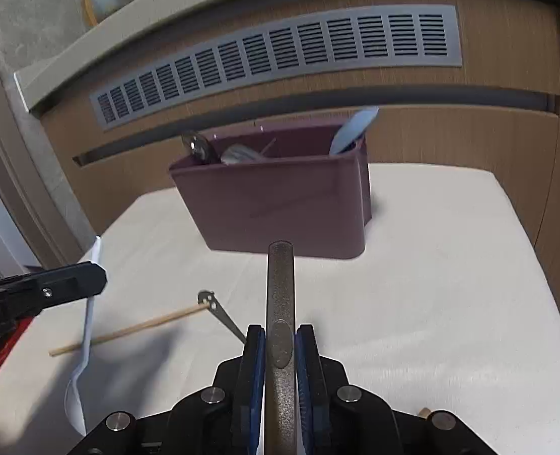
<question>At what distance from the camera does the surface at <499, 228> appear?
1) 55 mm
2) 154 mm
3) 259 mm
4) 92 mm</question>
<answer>3)</answer>
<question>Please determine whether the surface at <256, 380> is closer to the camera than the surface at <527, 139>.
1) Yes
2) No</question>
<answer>1)</answer>
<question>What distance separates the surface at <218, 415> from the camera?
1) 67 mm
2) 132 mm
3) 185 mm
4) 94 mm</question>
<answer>1)</answer>
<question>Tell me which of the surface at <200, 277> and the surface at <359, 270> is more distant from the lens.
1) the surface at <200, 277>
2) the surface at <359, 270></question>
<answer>1)</answer>
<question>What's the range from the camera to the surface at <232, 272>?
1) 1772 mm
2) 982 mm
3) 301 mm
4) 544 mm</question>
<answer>3)</answer>
